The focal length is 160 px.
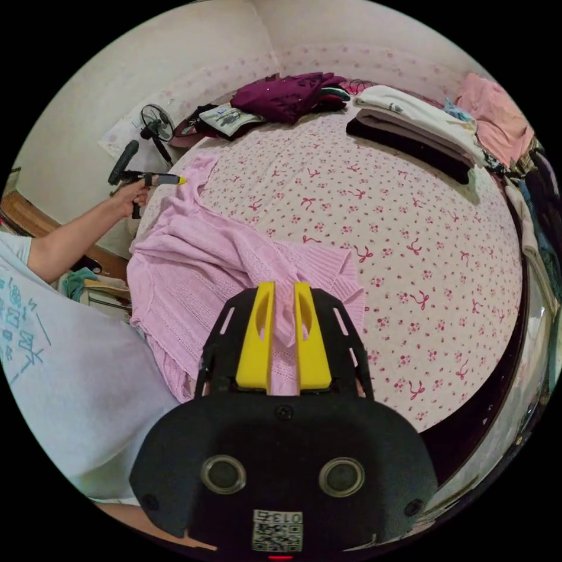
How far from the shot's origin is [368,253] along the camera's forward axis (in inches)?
9.39

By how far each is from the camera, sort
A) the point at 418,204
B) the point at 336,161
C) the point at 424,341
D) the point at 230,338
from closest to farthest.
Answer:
the point at 230,338
the point at 424,341
the point at 418,204
the point at 336,161

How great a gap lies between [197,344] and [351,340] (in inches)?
11.09

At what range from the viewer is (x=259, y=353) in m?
0.069

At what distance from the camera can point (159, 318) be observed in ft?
0.952

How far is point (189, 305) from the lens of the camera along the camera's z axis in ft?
0.973

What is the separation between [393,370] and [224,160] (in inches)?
27.06

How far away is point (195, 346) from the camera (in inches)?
10.49

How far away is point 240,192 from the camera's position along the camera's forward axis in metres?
0.358

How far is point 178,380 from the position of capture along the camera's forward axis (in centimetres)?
23.0

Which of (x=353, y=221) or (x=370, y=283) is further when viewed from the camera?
(x=353, y=221)

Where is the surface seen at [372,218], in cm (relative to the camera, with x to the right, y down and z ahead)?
(16.1, -11.0, 25.5)

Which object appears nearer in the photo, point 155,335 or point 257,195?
point 155,335

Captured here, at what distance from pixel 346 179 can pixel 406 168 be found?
173 millimetres

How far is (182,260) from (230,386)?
340mm

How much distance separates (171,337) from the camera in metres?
0.272

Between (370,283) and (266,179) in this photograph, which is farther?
(266,179)

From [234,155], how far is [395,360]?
26.26 inches

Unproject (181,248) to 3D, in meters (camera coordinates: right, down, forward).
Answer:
(-0.210, -0.070, 0.310)

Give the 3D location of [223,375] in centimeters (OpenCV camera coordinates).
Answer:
(-2.4, 3.9, 5.9)

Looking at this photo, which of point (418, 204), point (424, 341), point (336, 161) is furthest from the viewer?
point (336, 161)

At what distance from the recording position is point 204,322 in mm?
276
